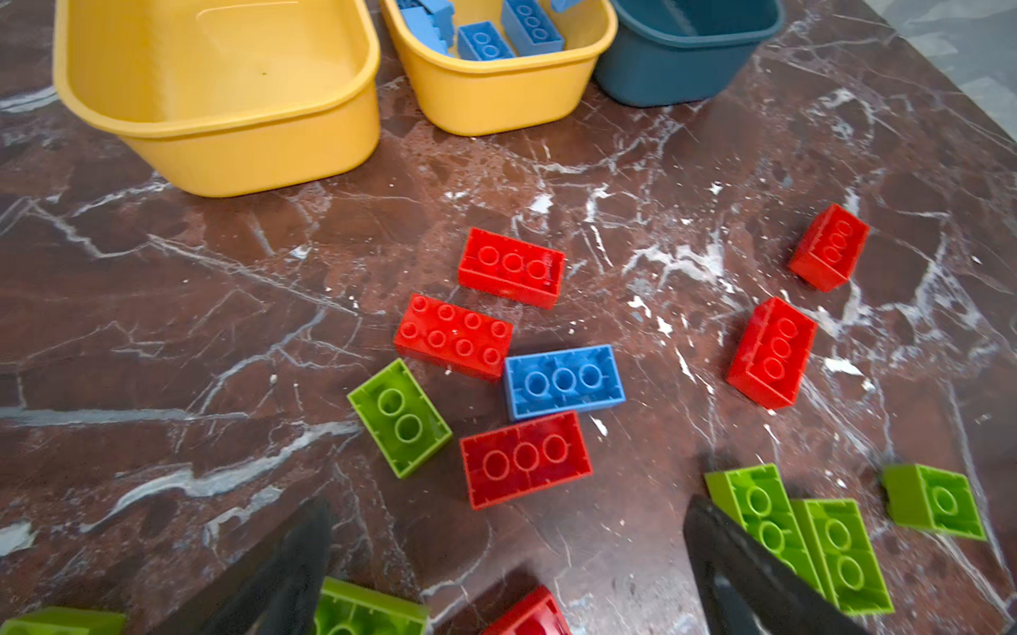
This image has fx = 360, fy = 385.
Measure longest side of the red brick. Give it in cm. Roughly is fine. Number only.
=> 6
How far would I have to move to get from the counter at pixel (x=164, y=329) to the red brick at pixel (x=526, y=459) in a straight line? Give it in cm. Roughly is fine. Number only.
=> 22
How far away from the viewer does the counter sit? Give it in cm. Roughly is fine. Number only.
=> 21
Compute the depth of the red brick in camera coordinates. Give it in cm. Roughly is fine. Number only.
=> 19
